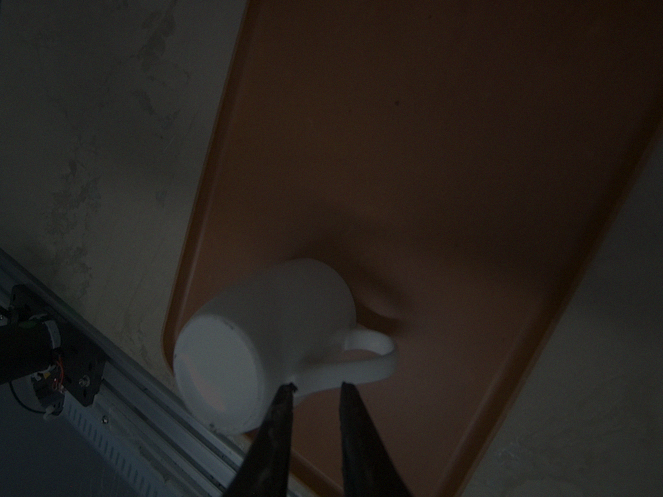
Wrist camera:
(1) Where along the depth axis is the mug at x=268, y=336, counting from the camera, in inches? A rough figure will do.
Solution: 5
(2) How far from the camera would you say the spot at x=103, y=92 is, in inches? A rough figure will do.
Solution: 12
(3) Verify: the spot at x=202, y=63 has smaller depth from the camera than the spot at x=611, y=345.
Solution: No
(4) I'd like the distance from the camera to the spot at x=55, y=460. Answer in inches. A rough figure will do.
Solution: 14
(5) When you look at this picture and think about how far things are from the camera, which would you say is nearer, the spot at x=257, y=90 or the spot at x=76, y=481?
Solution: spot at x=257, y=90
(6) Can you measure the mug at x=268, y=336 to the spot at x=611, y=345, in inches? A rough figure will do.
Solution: 7
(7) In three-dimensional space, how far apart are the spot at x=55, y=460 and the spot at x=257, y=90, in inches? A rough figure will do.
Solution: 21
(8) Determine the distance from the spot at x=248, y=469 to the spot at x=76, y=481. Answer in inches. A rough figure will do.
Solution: 19
